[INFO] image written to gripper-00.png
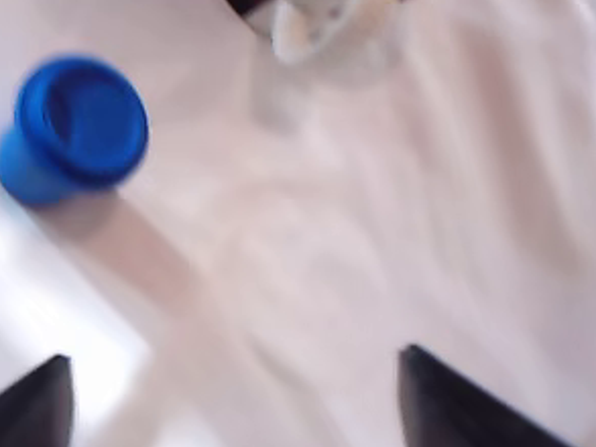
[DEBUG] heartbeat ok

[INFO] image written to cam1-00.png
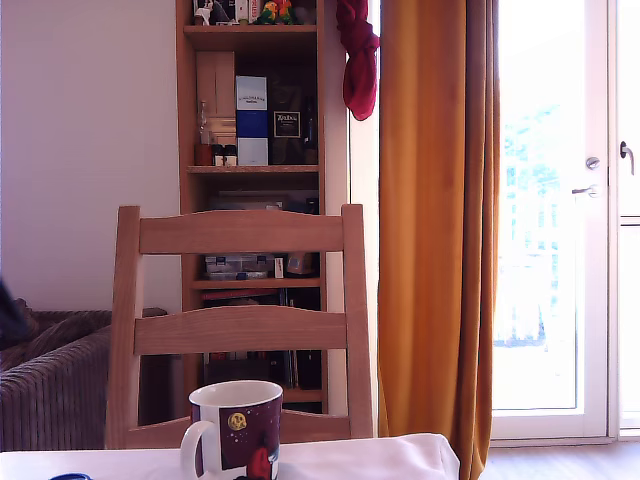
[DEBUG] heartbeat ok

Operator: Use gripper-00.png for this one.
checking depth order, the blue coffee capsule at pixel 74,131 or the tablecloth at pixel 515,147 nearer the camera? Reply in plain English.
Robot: Of the blue coffee capsule at pixel 74,131 and the tablecloth at pixel 515,147, the one in front from the camera's view is the blue coffee capsule.
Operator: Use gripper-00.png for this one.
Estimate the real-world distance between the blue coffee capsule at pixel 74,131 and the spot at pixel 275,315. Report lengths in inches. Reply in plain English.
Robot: The segment joining the blue coffee capsule at pixel 74,131 and the spot at pixel 275,315 has a length of 4.2 inches.
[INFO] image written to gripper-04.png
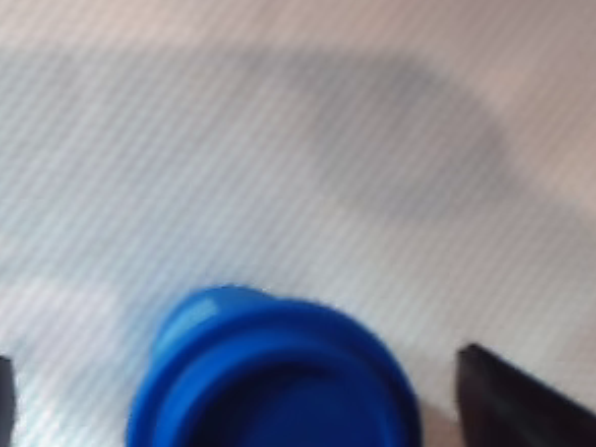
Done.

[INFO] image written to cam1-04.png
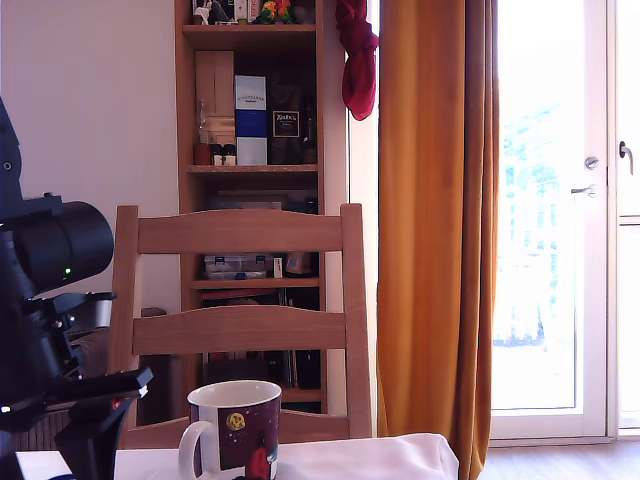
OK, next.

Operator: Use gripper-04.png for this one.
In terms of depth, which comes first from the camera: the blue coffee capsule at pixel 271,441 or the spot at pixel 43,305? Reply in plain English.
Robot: Of the blue coffee capsule at pixel 271,441 and the spot at pixel 43,305, the shallower in depth is the blue coffee capsule at pixel 271,441.
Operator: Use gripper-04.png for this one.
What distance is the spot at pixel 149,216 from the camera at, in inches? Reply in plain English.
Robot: The spot at pixel 149,216 lies at roughly 5.8 inches from the camera.
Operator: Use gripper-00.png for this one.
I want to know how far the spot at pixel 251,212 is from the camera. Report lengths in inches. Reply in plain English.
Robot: The distance between the lens and the spot at pixel 251,212 is 12.3 inches.
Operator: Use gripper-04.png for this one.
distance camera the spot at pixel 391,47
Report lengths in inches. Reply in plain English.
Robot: The spot at pixel 391,47 is at a depth of 6.0 inches.
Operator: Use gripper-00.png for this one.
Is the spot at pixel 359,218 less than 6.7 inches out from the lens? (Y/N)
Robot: N
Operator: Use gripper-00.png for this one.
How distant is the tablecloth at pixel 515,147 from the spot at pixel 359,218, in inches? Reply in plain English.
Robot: The Euclidean distance from the spot at pixel 359,218 to the tablecloth at pixel 515,147 measures 3.6 inches.
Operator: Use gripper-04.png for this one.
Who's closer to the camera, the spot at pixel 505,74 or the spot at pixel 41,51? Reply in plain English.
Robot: Between the spot at pixel 505,74 and the spot at pixel 41,51, the one that comes first in depth is the spot at pixel 41,51.
